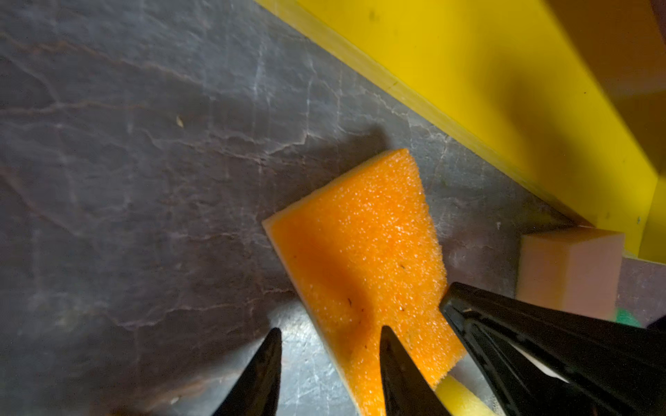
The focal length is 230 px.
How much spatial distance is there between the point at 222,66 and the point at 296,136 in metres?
0.04

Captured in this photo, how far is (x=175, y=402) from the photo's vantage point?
0.294ft

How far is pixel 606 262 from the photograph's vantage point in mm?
188

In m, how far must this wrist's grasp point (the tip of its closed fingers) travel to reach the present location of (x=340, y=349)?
0.005

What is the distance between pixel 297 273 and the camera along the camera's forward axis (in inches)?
3.36

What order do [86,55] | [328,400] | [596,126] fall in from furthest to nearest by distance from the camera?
[596,126] > [328,400] > [86,55]

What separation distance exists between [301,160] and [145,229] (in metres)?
0.06

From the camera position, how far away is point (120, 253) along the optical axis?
3.07 inches

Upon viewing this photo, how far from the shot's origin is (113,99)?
2.89 inches

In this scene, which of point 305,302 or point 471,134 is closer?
point 305,302

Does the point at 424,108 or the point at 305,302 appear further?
the point at 424,108

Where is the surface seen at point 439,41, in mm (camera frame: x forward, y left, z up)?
(114, -53, 75)

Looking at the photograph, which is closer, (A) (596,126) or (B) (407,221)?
(B) (407,221)

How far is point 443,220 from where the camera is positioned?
0.473ft

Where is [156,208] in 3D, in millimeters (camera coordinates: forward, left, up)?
(81, 60, -1)

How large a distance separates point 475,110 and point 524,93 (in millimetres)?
47

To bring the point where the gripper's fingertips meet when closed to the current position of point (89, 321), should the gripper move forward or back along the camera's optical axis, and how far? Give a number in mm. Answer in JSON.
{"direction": "back", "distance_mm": 18}

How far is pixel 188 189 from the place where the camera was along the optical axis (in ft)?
0.28

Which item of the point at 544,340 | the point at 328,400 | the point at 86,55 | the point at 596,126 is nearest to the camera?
the point at 86,55

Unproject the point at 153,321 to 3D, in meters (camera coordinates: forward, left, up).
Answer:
(0.084, 0.064, -0.039)

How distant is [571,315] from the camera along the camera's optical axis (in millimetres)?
99

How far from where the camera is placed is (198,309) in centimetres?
9.0

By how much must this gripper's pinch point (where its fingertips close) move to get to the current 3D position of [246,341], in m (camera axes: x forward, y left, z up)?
(0.005, 0.035, -0.003)

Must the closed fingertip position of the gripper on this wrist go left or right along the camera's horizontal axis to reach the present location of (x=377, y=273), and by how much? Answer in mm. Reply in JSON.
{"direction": "right", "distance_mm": 21}

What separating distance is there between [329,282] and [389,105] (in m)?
0.09

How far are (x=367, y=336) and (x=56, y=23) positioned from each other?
5.58 inches

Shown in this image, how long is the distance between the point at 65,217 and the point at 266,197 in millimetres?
61
